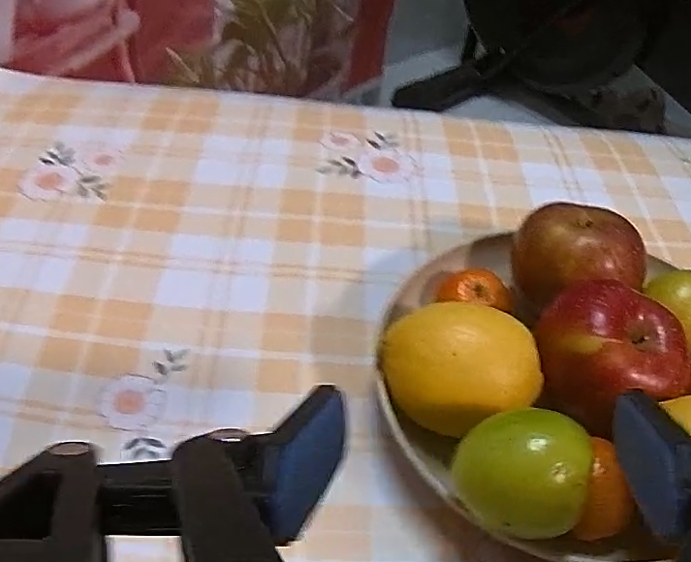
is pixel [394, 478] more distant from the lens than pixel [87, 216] No.
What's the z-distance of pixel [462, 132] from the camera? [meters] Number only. 0.502
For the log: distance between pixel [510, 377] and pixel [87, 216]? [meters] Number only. 0.256
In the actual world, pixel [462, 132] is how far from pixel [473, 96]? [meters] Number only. 1.100
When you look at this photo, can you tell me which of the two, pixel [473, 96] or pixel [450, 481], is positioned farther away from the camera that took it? pixel [473, 96]
